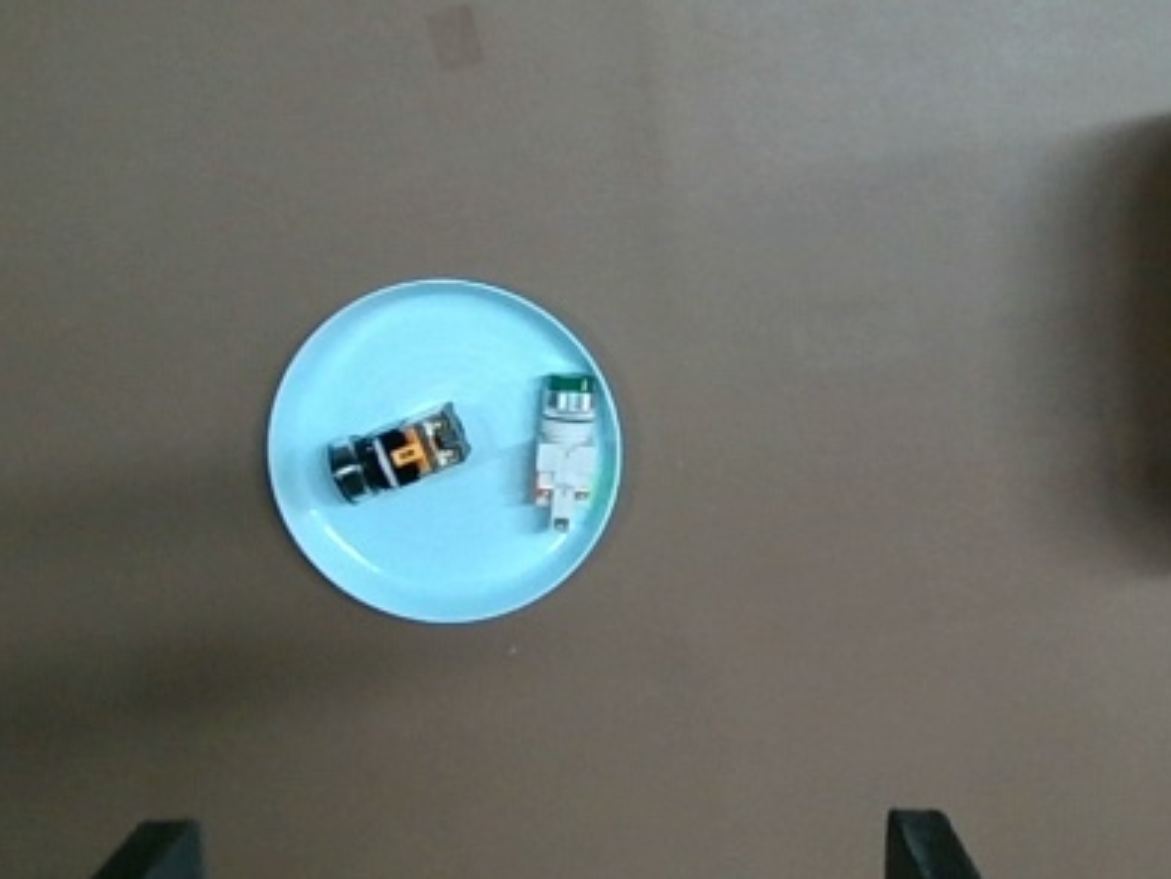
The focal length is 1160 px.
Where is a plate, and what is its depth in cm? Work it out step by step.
Pixel: (454, 546)
Endpoints: (269, 451), (621, 451)
Apparent size = 621 - 269 = 352 px
True size ≈ 18.6 cm
Distance from the camera = focal length * true size / apparent size = 1160 * 18.6 / 352 = 61.3 cm
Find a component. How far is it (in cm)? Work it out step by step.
Pixel: (394, 457)
Endpoints: (331, 476), (464, 432)
Apparent size = sqrt((464 - 331)^2 + (476 - 432)^2) = 140 px
True size ≈ 7.3 cm
Distance from the camera = focal length * true size / apparent size = 1160 * 7.3 / 140 = 60.5 cm
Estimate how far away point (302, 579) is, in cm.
63.4
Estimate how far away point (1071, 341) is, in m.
0.631
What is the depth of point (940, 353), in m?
0.629
